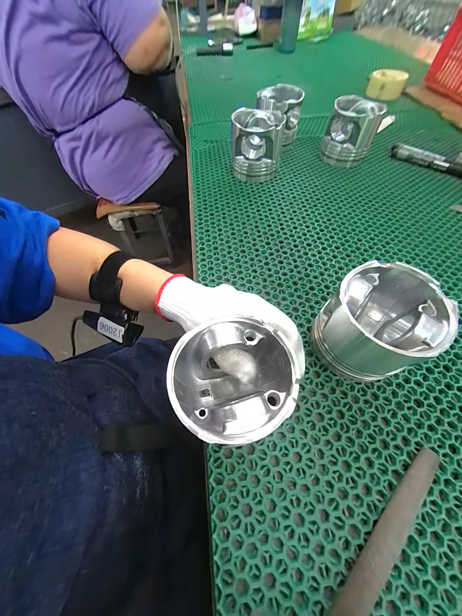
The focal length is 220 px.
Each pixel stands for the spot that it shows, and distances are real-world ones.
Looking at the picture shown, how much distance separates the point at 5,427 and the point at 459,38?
3.743 ft

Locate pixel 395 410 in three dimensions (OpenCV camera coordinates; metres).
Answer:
(0.166, 0.103, 0.222)

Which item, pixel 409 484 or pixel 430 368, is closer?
pixel 409 484

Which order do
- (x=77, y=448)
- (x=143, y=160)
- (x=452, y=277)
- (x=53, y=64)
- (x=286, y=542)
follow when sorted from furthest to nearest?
(x=143, y=160), (x=53, y=64), (x=452, y=277), (x=77, y=448), (x=286, y=542)

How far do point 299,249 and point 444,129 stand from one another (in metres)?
0.573

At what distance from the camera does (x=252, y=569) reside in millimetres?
169

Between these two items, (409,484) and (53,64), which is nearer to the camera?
(409,484)

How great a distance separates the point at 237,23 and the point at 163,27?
2.850 feet

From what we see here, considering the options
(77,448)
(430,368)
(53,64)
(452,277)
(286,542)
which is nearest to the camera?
(286,542)

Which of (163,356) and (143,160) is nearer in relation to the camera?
(163,356)

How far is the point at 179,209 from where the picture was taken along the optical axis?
1.026 metres

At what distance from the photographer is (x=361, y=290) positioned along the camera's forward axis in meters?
0.200

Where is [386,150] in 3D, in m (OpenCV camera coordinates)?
(0.347, -0.353, 0.489)

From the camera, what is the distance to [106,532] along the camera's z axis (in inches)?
8.88

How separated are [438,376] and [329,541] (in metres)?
0.196

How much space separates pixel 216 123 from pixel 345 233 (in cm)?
46.6

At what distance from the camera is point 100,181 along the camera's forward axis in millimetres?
777

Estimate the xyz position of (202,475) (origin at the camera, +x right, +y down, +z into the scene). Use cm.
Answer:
(-5.0, 29.2, 38.3)

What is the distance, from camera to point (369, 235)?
35.4 cm

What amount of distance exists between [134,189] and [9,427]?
88.2cm

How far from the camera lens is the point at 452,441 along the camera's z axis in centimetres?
20.7

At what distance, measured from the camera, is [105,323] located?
26.5 cm

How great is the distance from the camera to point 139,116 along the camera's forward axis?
69.5 centimetres
